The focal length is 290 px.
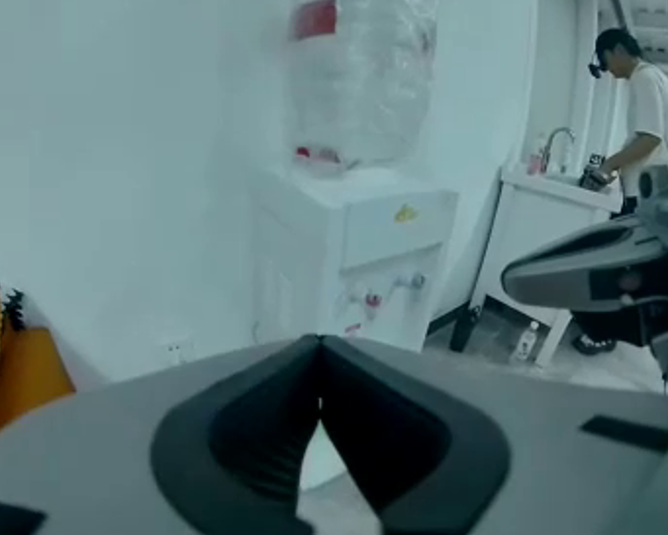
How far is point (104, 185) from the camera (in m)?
0.432

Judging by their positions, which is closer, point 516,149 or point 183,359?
point 183,359

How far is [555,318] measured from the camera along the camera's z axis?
1.197m

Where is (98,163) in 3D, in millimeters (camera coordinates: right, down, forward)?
(-415, -161, 408)

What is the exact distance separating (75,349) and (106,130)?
1.626 feet

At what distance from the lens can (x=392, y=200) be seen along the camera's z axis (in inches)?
17.11

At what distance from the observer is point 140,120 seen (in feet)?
1.346

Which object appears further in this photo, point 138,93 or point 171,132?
point 171,132

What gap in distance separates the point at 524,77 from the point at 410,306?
1225mm

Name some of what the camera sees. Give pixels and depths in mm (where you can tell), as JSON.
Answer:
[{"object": "person", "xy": [639, 110]}, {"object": "dispenser", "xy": [351, 243], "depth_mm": 428}]

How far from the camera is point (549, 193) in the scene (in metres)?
1.065

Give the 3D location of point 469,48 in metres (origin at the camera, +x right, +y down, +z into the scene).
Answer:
(0.477, -0.702, 0.770)

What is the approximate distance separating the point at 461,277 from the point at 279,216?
112.6 cm

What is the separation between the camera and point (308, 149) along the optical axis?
1.534ft

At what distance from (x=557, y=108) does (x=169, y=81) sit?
259.4 cm

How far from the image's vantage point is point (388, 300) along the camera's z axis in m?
0.624

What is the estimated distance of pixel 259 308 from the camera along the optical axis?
0.701 meters

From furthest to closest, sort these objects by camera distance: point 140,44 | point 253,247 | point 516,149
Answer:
point 516,149 > point 253,247 > point 140,44
